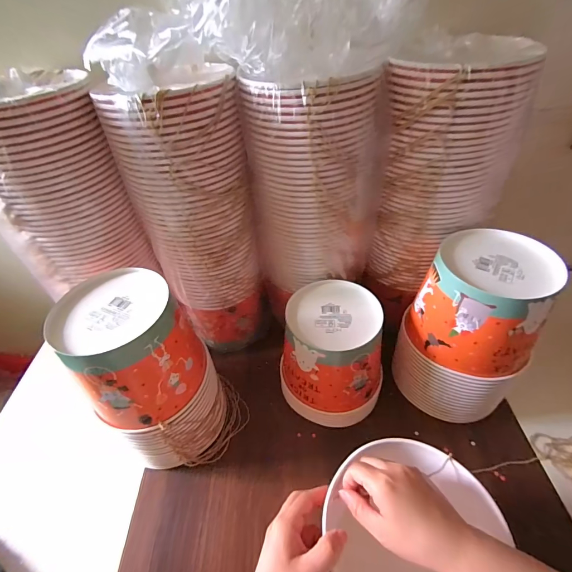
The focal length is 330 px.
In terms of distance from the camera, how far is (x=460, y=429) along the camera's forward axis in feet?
1.633

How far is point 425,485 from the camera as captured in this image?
0.990ft

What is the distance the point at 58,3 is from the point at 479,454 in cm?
101.5

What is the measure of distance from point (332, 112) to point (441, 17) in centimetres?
42.3

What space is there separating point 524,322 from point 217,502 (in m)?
0.447

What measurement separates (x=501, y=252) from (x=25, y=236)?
0.608m

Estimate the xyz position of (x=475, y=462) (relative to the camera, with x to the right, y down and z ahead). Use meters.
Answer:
(0.274, 0.256, 0.480)

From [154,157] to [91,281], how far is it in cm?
16.8

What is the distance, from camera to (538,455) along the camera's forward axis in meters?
0.474

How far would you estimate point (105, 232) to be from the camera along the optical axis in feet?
1.444

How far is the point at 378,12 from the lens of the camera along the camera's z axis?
1.247ft

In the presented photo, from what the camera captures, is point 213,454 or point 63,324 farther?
point 213,454

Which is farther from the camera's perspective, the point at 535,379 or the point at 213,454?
the point at 535,379

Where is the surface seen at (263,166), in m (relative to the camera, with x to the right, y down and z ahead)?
(-0.027, -0.144, 0.394)

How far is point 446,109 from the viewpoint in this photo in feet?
1.133

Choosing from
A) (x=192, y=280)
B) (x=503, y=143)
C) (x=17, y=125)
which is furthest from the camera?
(x=192, y=280)

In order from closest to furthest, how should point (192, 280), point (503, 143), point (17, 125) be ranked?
point (17, 125) → point (503, 143) → point (192, 280)

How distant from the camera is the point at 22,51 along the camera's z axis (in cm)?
52.7

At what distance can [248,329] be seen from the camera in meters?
0.590

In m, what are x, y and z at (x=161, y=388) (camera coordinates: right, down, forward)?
(-0.143, 0.117, 0.370)

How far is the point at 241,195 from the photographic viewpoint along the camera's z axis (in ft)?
1.430

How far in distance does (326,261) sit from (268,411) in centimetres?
26.4

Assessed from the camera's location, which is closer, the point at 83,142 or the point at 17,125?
the point at 17,125
